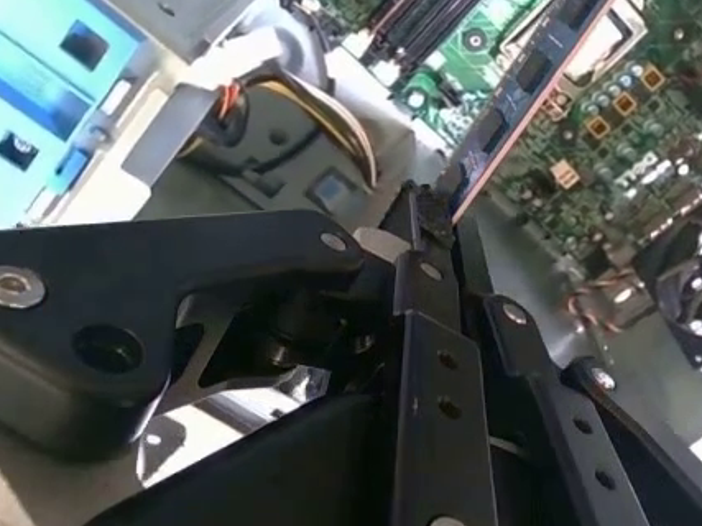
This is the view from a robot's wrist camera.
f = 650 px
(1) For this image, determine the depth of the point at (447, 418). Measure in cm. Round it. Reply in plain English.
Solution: In camera coordinates, the point at (447, 418) has a depth of 8 cm.
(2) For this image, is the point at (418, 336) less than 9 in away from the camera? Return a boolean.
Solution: True
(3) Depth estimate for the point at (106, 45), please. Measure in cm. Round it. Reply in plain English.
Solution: The range from the camera to the point at (106, 45) is 19 cm.
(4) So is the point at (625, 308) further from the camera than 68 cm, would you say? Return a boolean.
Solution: False
